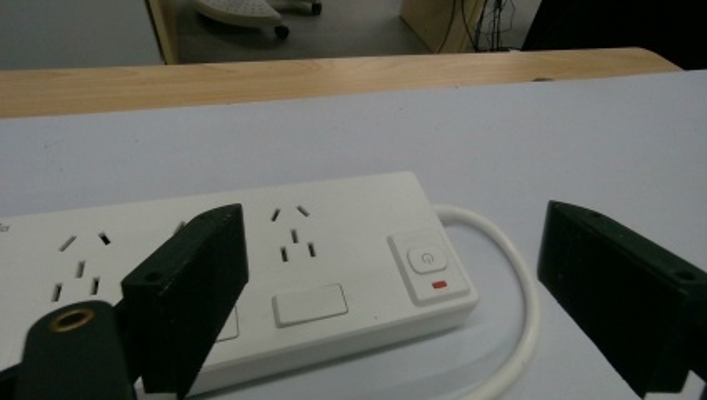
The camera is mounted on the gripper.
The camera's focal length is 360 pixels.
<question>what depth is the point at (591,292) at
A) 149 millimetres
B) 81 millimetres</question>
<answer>B)</answer>
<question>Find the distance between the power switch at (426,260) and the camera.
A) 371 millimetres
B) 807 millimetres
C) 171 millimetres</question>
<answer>C)</answer>
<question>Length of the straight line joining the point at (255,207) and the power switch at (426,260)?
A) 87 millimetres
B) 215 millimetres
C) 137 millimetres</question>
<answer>A)</answer>
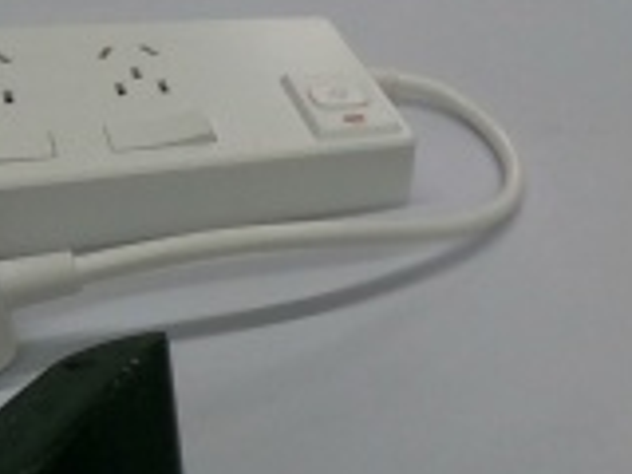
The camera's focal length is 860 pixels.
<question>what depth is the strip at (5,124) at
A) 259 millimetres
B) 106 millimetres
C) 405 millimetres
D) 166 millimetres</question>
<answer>A)</answer>
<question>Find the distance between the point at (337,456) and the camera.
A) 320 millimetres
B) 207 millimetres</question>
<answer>B)</answer>
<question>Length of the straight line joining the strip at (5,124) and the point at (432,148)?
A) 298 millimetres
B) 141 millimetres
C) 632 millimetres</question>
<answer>B)</answer>
